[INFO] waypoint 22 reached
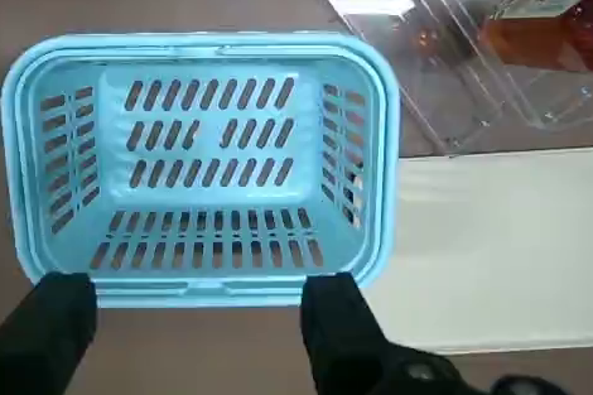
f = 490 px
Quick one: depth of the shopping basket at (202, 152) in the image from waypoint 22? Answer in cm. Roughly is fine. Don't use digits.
Fifty-eight centimetres.
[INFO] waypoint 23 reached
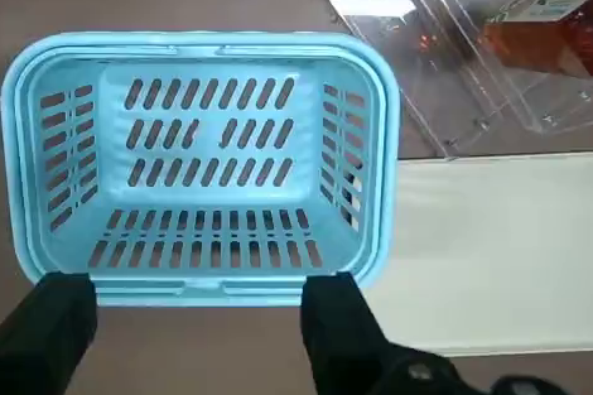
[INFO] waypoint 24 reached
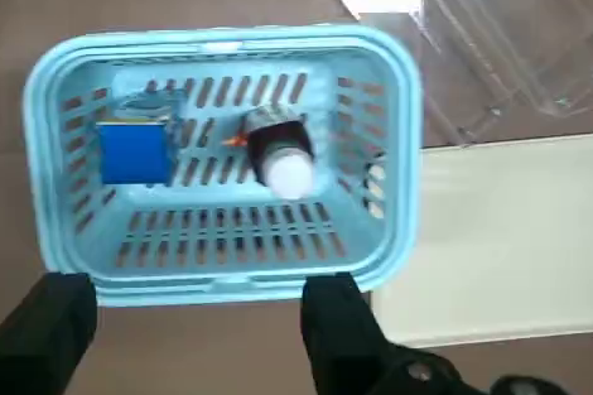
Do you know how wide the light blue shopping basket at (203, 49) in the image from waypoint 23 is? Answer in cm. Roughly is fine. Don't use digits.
Thirty-two centimetres.
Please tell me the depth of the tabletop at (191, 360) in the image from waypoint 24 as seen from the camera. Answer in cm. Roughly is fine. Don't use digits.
Sixty-four centimetres.
